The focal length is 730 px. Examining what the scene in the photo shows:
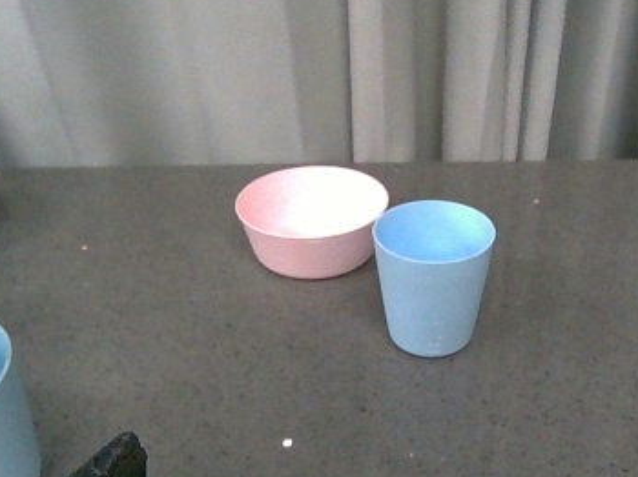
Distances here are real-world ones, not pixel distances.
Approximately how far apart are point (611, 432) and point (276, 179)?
350 mm

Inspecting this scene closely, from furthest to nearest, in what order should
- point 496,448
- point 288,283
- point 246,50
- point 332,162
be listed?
point 332,162 > point 246,50 > point 288,283 > point 496,448

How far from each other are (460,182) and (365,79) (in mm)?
134

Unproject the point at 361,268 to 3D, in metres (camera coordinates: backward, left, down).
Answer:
(-0.576, -0.035, 0.024)

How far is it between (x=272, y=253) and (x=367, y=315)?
0.303 feet

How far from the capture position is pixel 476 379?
45.3 cm

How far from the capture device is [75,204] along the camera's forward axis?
0.699 m

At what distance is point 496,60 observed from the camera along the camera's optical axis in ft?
2.199

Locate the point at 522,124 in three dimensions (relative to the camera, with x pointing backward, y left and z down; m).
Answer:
(-0.722, -0.204, -0.114)

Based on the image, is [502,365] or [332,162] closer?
[502,365]

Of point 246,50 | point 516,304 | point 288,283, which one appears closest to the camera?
point 516,304

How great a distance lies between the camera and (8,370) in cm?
34.6

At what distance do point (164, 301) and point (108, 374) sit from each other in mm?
85

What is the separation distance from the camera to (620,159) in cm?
73.9

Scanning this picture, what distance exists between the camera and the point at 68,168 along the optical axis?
77.0 centimetres

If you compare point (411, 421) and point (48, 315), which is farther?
point (48, 315)

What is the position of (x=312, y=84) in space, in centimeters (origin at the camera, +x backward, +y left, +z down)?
(-71.6, 0.5, -14.8)

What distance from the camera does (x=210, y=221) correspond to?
65.9 centimetres

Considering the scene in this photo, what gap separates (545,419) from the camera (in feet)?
1.373

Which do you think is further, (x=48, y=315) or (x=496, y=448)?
(x=48, y=315)

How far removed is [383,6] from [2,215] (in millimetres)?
393

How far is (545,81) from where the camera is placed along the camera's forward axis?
0.684 metres

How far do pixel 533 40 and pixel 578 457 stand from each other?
41.6cm
